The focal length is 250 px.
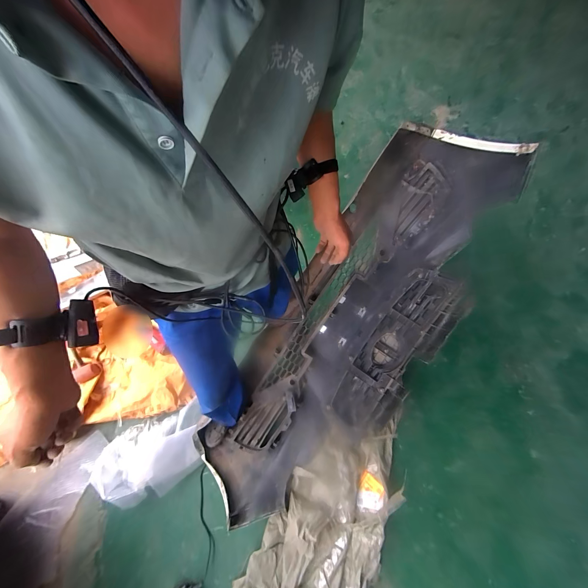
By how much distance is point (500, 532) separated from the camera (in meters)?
0.954

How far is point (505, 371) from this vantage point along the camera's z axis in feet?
3.899

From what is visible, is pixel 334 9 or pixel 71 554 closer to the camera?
pixel 334 9

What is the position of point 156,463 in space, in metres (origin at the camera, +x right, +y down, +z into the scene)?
(-0.572, 0.706, 1.028)

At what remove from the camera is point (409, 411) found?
116.6cm

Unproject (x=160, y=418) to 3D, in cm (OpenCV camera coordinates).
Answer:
(-61.0, 56.9, 113.2)

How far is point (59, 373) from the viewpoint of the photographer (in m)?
0.354

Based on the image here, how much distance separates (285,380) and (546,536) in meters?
1.137

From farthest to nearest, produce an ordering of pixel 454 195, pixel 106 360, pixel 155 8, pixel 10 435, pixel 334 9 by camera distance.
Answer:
pixel 106 360
pixel 454 195
pixel 10 435
pixel 334 9
pixel 155 8

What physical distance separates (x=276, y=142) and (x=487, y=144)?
857 millimetres

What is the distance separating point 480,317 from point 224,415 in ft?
4.388

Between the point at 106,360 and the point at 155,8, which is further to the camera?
the point at 106,360

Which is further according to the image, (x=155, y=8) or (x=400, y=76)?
(x=400, y=76)

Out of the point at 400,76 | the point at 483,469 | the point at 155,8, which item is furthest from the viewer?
the point at 400,76

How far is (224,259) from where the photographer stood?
0.364 m

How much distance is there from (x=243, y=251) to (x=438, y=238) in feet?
3.092

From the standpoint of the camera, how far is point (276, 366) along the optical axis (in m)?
1.166

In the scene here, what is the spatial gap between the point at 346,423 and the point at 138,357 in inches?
41.48

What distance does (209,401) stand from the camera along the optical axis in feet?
2.359

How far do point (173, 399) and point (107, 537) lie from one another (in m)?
0.537

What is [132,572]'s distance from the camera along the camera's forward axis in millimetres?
935

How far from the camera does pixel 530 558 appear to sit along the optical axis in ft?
2.979

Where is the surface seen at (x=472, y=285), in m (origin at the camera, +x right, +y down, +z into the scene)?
(1.005, -0.046, 1.393)
